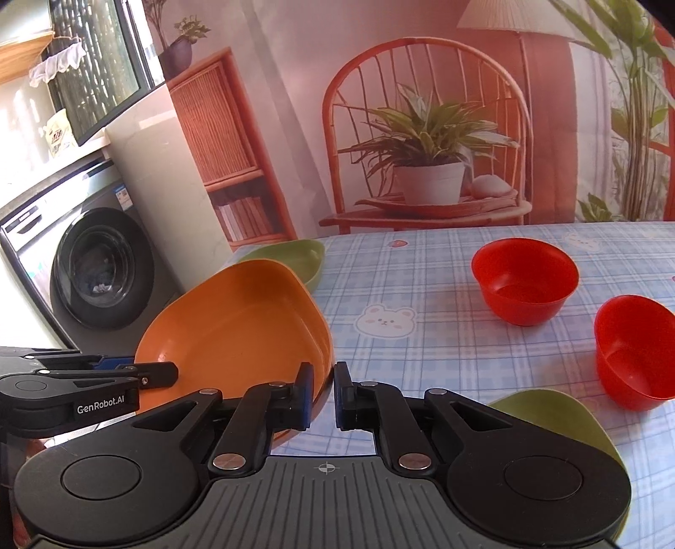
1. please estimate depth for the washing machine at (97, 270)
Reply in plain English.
Looks like 1.129 m.
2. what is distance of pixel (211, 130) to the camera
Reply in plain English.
0.660 m, roughly.
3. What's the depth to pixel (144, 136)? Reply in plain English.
Maybe 1.073 m.
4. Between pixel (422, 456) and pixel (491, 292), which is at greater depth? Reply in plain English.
Pixel (491, 292) is further away.
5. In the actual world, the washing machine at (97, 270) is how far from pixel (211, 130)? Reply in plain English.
approx 0.898 m
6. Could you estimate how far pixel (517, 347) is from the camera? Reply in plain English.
0.283 m.
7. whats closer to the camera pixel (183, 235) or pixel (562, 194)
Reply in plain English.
Going with pixel (562, 194).
